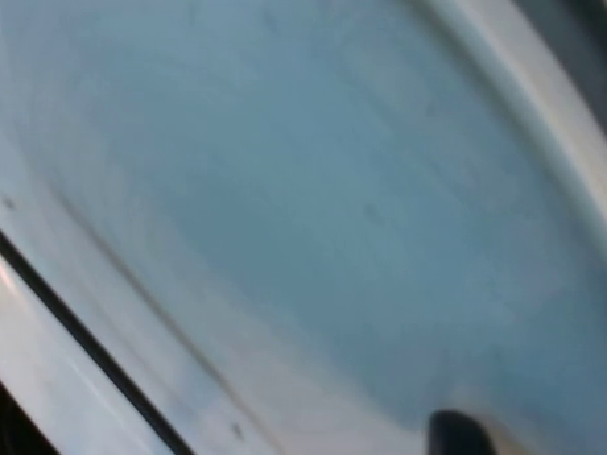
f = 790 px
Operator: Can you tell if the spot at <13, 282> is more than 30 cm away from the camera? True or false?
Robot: false
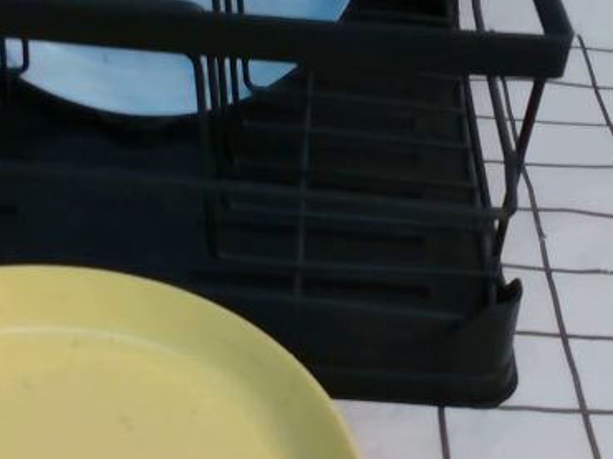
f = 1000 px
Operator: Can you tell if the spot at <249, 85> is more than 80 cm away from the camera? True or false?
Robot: false
